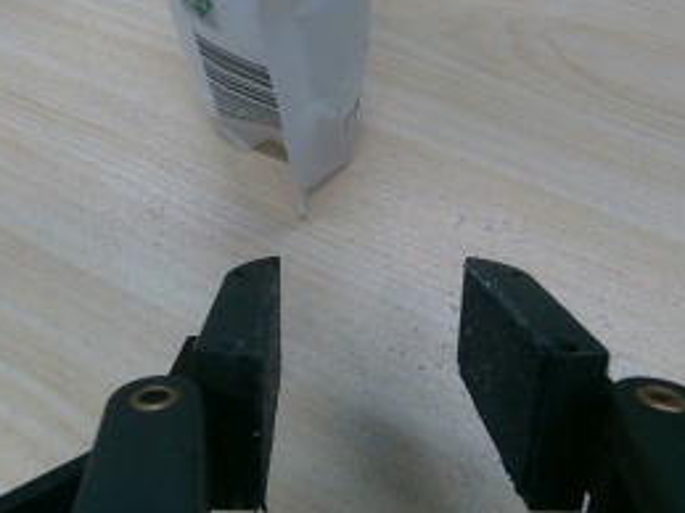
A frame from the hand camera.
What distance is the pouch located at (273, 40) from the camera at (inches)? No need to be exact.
approximately 4 inches
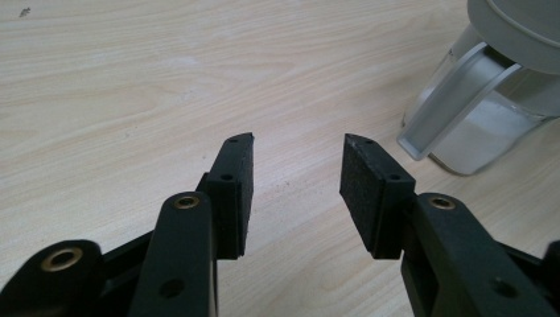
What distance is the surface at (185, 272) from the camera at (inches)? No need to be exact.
approximately 2 inches
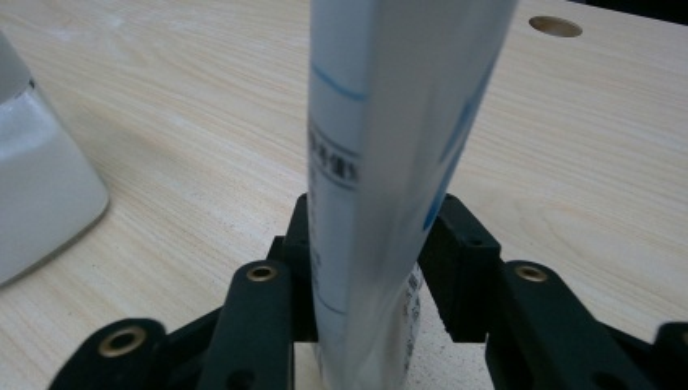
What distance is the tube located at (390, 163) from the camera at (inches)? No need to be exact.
approximately 2 inches
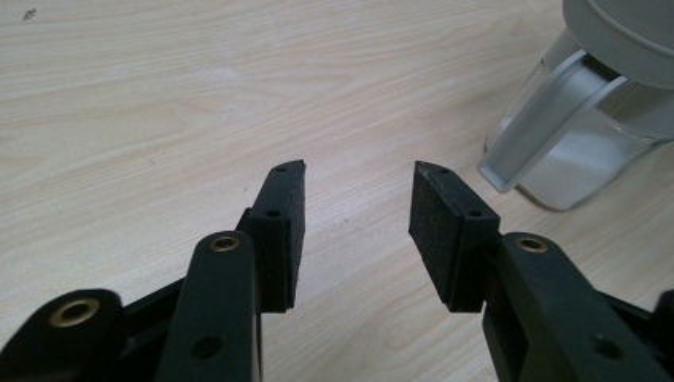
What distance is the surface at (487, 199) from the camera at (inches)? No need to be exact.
approximately 8 inches
